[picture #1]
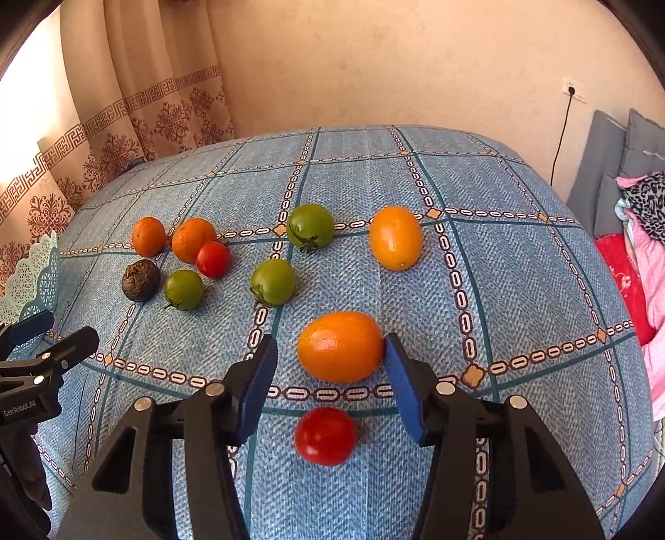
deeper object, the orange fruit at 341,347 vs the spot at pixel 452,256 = The spot at pixel 452,256.
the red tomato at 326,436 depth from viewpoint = 9 cm.
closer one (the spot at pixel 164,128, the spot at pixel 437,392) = The spot at pixel 437,392.
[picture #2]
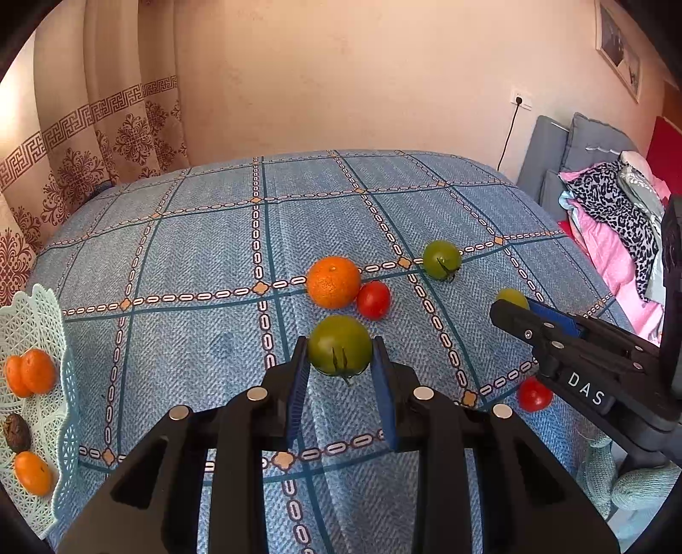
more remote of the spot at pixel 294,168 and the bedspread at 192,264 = The spot at pixel 294,168.
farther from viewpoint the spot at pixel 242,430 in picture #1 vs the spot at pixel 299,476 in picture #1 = The spot at pixel 299,476 in picture #1.
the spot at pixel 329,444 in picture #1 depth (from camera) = 9 cm.
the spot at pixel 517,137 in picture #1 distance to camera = 76 cm.
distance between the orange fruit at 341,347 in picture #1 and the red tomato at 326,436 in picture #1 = 4 cm.
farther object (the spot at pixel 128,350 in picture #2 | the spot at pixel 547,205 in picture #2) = The spot at pixel 547,205 in picture #2.
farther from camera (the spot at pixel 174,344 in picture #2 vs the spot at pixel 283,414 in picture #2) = The spot at pixel 174,344 in picture #2.
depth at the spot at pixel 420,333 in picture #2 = 18 cm.
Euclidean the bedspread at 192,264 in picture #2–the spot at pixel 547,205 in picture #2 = 155 cm.
